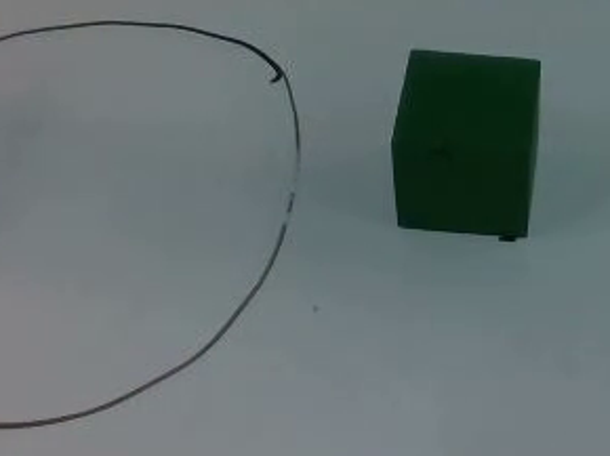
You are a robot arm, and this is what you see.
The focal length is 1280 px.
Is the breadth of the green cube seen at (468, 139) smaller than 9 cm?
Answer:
Yep.
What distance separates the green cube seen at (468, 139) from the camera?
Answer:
Approximately 44.9 cm.
